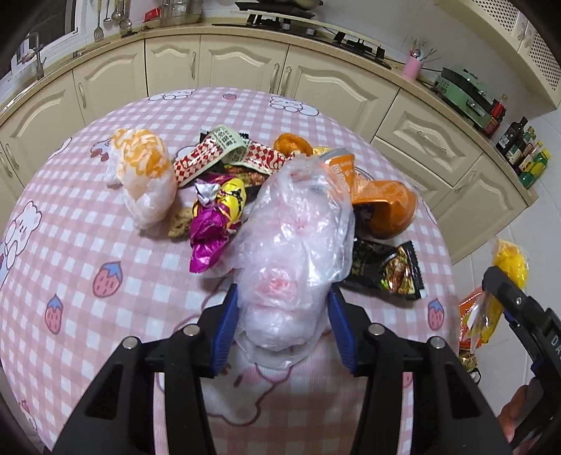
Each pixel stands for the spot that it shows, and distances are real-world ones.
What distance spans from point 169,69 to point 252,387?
1.211 m

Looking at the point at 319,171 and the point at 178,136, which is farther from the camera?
the point at 178,136

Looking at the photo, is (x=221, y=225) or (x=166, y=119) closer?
(x=221, y=225)

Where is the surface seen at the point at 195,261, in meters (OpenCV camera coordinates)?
(-0.048, 0.015, 0.112)

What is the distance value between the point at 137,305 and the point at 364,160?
0.923ft

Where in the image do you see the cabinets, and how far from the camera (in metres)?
(245, 66), 0.648 metres

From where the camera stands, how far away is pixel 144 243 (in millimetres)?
139

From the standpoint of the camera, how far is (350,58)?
1.643ft

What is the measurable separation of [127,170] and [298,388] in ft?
0.601

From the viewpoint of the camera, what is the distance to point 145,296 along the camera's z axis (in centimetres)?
12.0

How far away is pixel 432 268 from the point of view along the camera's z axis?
0.597 feet

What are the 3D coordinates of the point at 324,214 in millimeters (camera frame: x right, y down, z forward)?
(23, -11, 117)

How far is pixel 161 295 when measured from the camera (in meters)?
0.123

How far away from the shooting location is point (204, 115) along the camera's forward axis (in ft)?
0.787

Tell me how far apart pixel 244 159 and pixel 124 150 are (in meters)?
0.110

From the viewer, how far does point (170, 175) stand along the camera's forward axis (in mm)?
118

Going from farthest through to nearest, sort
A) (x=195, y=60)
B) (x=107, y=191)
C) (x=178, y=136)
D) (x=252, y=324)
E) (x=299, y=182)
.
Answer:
(x=195, y=60) → (x=178, y=136) → (x=107, y=191) → (x=299, y=182) → (x=252, y=324)

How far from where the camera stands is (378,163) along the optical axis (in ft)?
0.838
